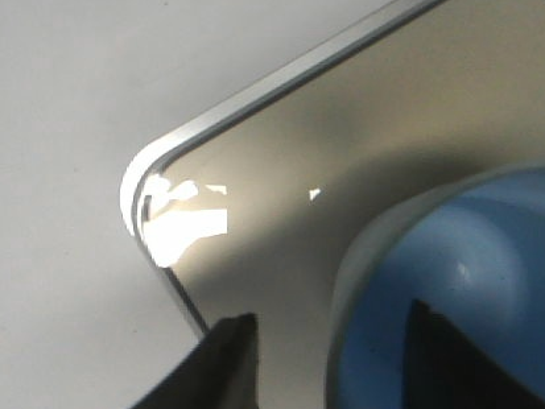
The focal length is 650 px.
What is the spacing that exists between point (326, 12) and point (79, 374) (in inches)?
5.58

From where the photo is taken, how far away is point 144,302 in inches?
8.50

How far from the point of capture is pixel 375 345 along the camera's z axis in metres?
0.19

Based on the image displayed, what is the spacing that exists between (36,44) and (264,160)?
8.8cm

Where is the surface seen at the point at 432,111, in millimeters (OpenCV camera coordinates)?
(44, -26, 176)

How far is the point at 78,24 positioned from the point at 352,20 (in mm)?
87

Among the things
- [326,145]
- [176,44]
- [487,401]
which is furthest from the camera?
[176,44]

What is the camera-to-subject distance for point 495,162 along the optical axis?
17.7 cm

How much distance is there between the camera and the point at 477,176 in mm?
171

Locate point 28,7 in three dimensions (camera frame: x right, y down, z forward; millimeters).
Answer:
(-76, -62, 211)

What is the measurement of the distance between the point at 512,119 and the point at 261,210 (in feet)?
0.24

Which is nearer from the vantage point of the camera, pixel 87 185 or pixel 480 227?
pixel 480 227

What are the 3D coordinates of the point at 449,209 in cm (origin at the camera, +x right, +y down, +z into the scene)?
(5.3, 0.1, 19.1)

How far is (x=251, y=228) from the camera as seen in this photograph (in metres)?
0.18

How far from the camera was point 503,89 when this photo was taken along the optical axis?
0.18 m

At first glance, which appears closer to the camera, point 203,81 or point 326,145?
point 326,145

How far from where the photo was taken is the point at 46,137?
8.39 inches

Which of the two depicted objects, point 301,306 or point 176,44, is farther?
point 176,44

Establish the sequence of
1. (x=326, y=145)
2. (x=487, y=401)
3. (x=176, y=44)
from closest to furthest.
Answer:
(x=487, y=401) → (x=326, y=145) → (x=176, y=44)

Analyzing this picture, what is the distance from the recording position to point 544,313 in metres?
0.17

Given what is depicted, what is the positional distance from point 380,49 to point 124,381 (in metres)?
0.13

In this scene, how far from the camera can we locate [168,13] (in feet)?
0.69

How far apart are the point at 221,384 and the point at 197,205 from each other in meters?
0.09
